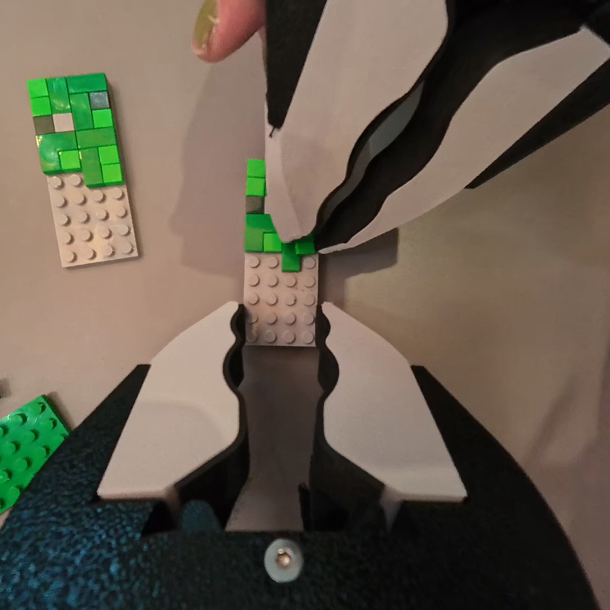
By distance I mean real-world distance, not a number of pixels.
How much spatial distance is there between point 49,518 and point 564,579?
8.5cm

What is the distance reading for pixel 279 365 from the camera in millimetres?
150

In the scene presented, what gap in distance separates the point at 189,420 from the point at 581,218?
0.686ft

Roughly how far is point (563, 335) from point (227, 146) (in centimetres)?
18.6

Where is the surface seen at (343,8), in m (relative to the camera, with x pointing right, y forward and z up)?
(0.007, 0.068, 0.055)

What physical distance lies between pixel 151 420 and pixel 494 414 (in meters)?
0.158

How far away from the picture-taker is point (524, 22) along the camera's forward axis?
0.080 metres

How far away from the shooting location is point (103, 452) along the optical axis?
0.210 feet

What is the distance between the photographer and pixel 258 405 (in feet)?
0.480

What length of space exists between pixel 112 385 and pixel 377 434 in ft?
0.392

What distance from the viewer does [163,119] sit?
15.4cm

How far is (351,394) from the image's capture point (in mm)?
84

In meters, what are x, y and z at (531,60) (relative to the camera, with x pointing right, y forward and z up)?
(0.048, 0.081, 0.052)

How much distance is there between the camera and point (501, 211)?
176 mm

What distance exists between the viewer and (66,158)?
0.139 metres

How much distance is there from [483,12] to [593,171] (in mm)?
146

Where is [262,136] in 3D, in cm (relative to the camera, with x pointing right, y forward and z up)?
(-2.1, 16.1, 7.8)

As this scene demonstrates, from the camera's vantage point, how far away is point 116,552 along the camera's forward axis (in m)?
0.047
